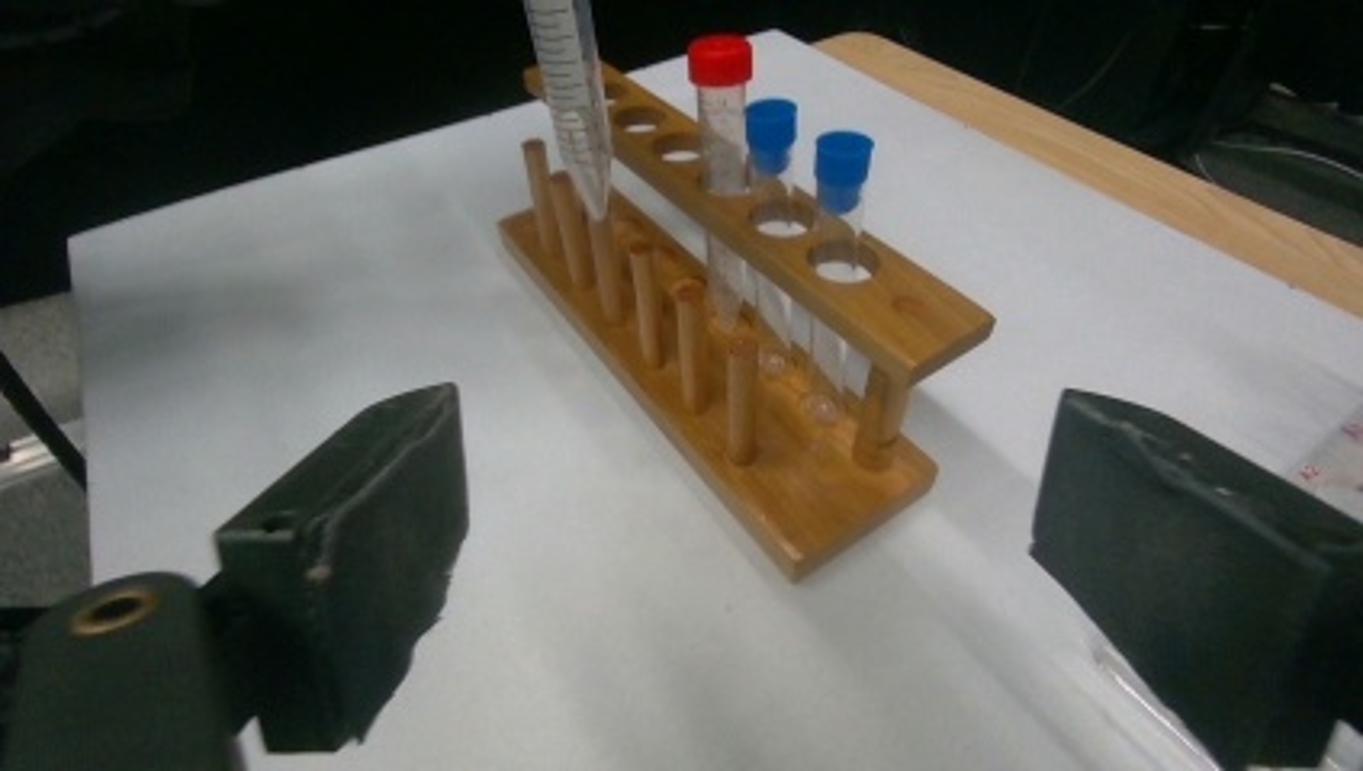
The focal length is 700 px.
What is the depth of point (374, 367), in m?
0.315
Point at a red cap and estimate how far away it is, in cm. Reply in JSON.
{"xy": [718, 53], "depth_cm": 21.9}
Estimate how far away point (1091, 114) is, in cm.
137.7
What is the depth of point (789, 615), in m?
0.230
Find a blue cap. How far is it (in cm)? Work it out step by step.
Location: (769, 110)
Edge pixels: (771, 101), (771, 171)
Size in the image = 171 - 101 = 70 px
True size: about 2.1 cm
Distance from the camera = focal length * true size / size in the image = 700 * 2.1 / 70 = 21.0 cm
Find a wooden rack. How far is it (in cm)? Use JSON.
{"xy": [811, 480], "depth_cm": 24.8}
